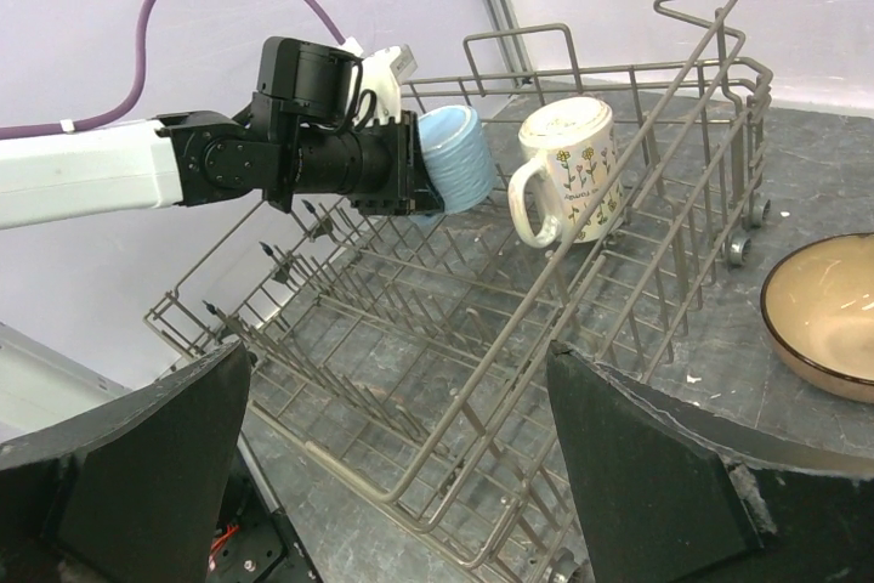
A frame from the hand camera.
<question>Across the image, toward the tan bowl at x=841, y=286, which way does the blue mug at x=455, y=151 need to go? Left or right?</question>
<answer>right</answer>
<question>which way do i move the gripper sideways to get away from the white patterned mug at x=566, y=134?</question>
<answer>left</answer>
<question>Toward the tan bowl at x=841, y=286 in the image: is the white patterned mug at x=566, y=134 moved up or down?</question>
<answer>down</answer>
